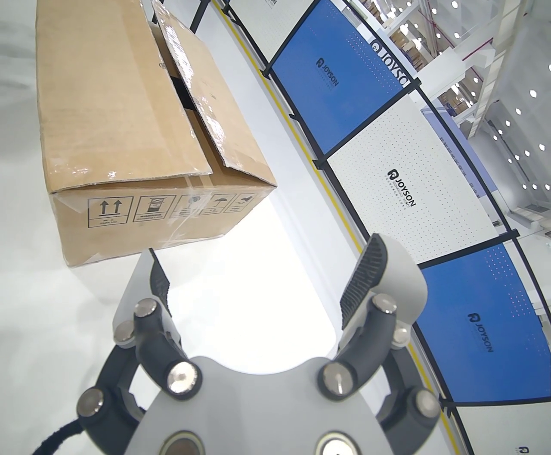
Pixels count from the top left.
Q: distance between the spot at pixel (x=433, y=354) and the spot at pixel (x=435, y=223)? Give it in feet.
4.2 ft.
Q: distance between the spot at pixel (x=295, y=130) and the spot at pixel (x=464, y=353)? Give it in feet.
9.2 ft.
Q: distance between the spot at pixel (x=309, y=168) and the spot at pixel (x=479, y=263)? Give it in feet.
5.7 ft.
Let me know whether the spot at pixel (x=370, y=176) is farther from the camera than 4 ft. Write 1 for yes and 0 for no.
1
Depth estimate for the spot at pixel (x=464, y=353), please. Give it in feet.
5.8 ft.
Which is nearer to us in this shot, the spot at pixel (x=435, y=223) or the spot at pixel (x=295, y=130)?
The spot at pixel (x=435, y=223).
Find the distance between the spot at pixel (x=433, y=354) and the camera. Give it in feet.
6.4 ft.
